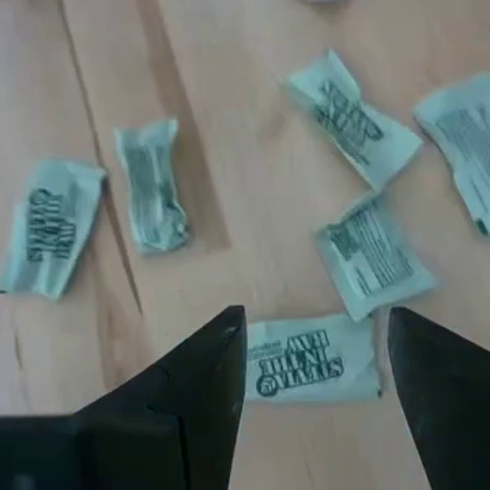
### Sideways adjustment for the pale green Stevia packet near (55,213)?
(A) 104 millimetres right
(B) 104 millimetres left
(B)

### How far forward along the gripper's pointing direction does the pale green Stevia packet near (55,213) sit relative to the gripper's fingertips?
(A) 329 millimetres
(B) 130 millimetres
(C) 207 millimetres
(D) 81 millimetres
(D)

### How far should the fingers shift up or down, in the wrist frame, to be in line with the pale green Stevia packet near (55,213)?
7 millimetres up.

